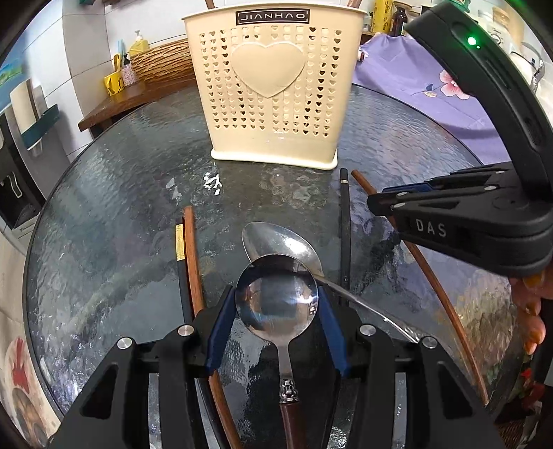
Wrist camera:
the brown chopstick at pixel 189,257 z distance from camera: 138 millimeters.
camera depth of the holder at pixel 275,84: 146 millimeters.
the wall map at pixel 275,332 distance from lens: Not in view.
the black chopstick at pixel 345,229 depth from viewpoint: 160 millimeters.
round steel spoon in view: Yes.
